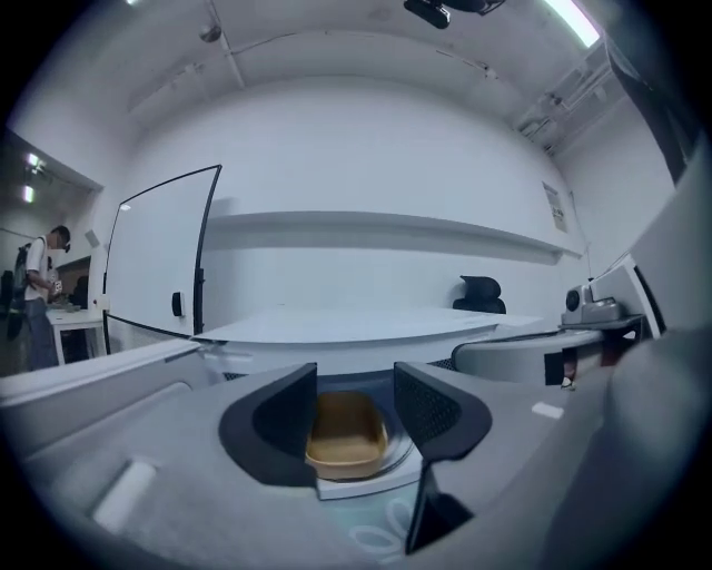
[INFO] measured depth of the surface at (263, 190) (centimeters): 84
[INFO] lens-to-surface at (287, 228) distance (centimeters): 96
[INFO] viewer distance to the surface at (330, 278) (centimeters): 96
